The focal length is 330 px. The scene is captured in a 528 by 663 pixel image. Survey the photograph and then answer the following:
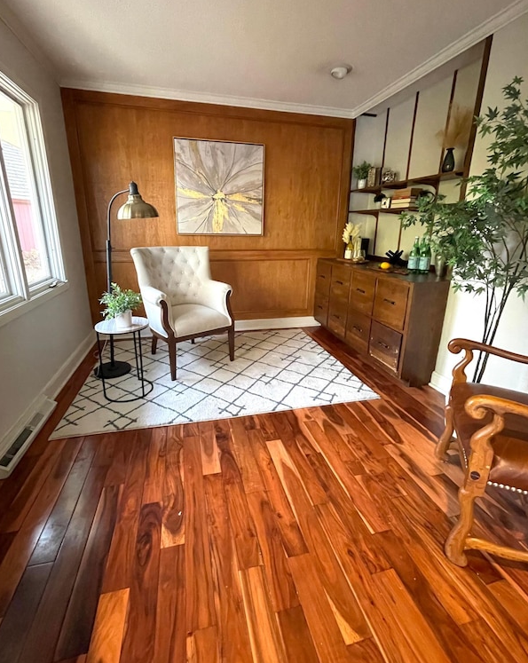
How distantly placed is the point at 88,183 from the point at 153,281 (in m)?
1.27

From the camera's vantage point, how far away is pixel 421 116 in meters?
2.95

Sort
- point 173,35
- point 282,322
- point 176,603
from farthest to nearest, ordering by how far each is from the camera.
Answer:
point 282,322, point 173,35, point 176,603

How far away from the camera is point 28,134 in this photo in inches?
96.5

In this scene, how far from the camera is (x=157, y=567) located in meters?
1.20

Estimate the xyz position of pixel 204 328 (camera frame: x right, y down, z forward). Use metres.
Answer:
(-0.51, -0.02, 2.77)

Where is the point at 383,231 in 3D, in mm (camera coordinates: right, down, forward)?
(1313, -1099, 3593)

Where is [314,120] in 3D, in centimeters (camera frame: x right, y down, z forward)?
(55, -232, 358)

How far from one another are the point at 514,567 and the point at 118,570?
1.49m

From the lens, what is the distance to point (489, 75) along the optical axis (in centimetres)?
207

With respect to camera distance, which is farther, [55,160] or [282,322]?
[282,322]

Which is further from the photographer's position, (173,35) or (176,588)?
(173,35)

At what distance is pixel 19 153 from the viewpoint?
2.32 metres

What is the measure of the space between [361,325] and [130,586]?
2542 mm

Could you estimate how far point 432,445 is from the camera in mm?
1943

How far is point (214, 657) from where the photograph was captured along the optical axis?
3.13 ft

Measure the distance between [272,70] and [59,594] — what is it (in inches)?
140

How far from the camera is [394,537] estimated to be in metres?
1.35

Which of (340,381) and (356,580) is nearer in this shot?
(356,580)

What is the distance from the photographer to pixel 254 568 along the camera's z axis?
3.96 ft

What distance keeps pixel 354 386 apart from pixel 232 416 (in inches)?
41.2

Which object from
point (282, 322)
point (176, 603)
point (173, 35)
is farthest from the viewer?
point (282, 322)

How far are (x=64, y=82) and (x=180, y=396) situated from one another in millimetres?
3038
